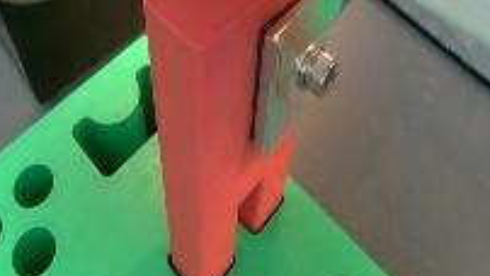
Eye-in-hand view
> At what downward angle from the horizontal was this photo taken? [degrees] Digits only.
51
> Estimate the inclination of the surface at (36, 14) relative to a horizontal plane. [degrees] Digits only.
87
